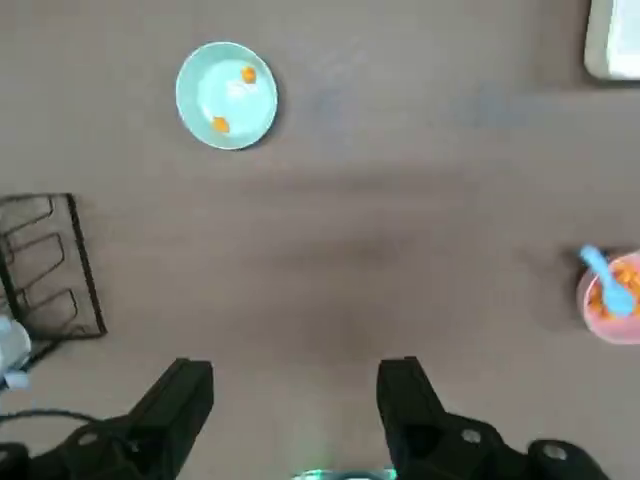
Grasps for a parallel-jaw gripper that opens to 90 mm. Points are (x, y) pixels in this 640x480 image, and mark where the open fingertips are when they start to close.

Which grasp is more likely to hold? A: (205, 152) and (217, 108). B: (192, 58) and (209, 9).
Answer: A

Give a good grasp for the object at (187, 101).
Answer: [[226, 155], [230, 124]]

